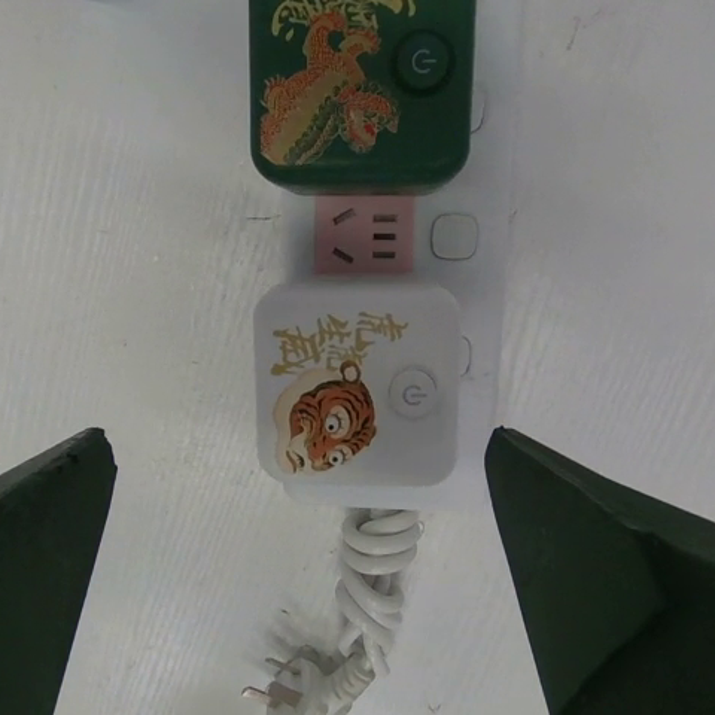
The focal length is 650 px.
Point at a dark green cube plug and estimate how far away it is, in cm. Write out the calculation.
Position in the image: (359, 63)
Endpoints: (252, 97), (471, 97)
Span in pixels = 471 - 252 = 219 px
Physical span ~ 5.5 cm
Depth = focal length * physical span / span in pixels = 650 * 5.5 / 219 = 16.3 cm
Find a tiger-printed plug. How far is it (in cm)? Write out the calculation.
Position in the image: (355, 346)
Endpoints: (256, 391), (458, 391)
Span in pixels = 458 - 256 = 202 px
Physical span ~ 5.5 cm
Depth = focal length * physical span / span in pixels = 650 * 5.5 / 202 = 17.7 cm
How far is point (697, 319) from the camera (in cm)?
24.7
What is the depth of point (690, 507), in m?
0.263
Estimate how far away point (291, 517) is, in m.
0.285
